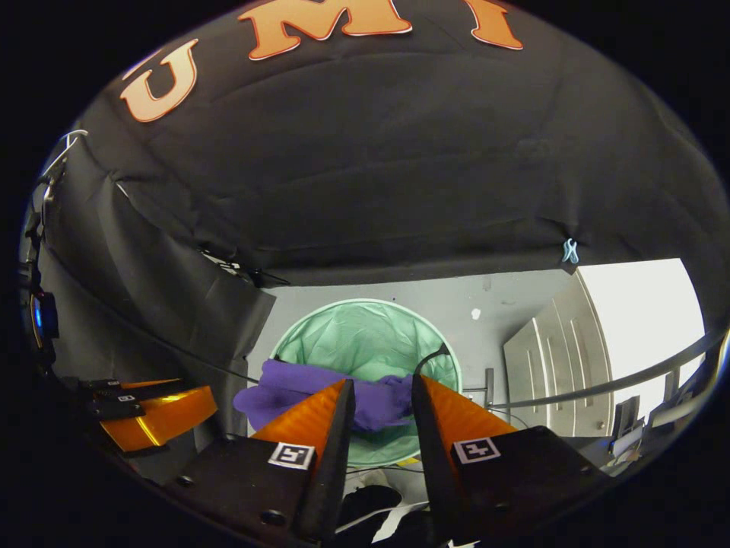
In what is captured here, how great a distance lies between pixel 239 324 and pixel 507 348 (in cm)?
116.0

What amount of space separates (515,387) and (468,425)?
2.526 ft

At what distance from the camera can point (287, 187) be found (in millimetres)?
664

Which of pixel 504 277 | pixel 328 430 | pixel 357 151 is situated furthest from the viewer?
pixel 504 277

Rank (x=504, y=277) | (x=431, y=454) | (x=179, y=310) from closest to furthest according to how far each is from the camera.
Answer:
(x=431, y=454)
(x=179, y=310)
(x=504, y=277)

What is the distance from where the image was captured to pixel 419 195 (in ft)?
2.305

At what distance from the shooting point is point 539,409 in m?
0.414

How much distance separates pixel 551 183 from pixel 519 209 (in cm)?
17.6

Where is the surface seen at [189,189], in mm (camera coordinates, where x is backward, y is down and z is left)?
(-607, -324, 588)

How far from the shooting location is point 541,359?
47.6 cm

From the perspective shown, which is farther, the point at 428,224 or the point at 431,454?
the point at 428,224

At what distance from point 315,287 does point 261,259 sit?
1.127 ft

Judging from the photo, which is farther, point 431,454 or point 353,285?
point 353,285

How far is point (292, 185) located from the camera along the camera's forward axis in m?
0.657

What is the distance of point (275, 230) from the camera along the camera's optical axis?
0.820 metres

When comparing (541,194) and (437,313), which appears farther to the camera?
(437,313)

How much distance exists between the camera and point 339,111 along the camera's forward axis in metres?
0.464

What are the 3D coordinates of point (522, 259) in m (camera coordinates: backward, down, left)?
(-0.935, -0.082, -0.710)

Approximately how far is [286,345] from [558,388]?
2.173 feet

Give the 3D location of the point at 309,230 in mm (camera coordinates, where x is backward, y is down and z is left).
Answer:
(-829, -175, 195)

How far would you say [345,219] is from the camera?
0.793 metres

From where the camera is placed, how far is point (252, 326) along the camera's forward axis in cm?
109.2

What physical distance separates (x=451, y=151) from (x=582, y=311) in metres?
0.557
